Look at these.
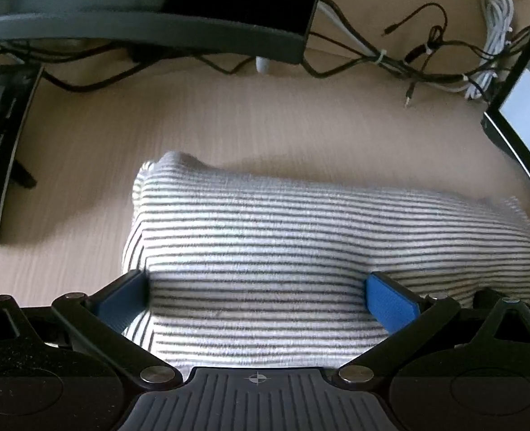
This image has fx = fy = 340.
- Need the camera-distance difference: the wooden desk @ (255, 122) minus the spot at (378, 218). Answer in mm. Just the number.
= 120
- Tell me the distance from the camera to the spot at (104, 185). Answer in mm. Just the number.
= 204
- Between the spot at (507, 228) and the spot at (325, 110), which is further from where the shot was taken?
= spot at (325, 110)
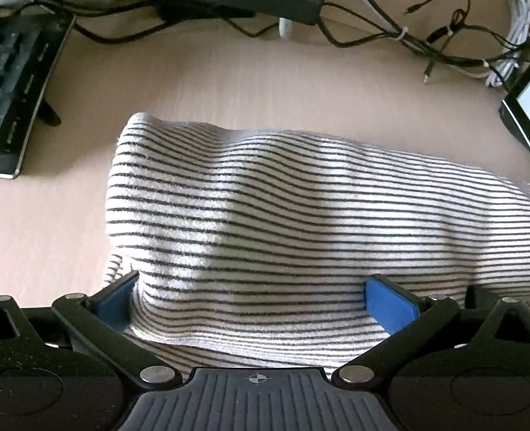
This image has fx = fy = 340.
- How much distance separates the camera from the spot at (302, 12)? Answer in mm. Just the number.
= 177
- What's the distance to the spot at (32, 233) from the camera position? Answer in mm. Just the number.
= 162
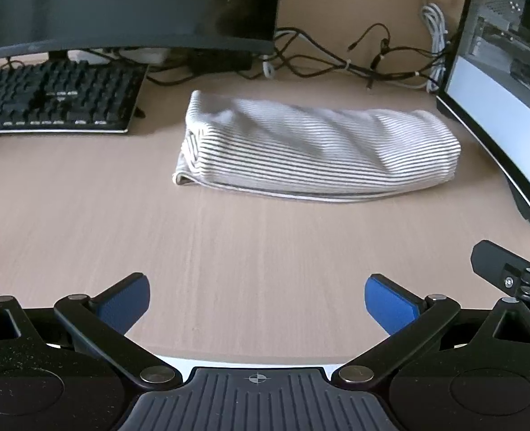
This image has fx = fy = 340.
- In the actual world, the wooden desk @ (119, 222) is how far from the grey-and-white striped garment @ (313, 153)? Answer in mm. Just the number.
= 187
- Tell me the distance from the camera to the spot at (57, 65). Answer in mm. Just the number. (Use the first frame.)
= 262
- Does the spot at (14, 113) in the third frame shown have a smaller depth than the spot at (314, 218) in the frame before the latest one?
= no
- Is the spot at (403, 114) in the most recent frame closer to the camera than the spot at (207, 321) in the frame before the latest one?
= no
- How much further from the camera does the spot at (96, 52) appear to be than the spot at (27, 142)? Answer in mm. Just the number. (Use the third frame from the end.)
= 74
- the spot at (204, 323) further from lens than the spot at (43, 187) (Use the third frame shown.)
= no
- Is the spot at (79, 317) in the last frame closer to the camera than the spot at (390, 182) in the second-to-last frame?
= yes
